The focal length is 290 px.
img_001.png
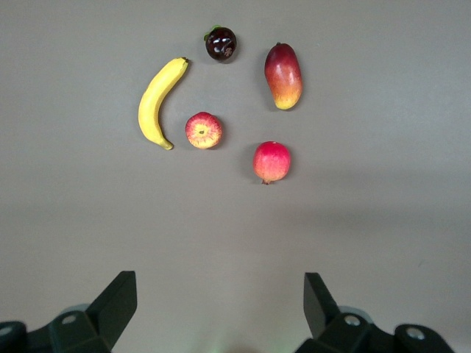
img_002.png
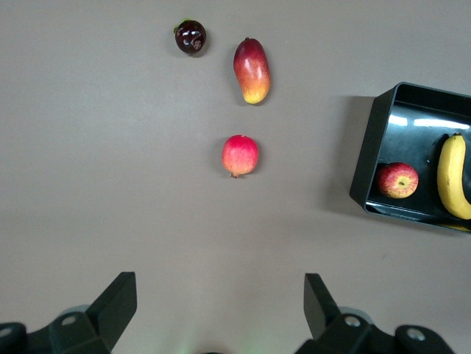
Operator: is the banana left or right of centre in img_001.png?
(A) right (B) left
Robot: (B)
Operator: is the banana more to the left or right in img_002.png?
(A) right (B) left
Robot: (A)
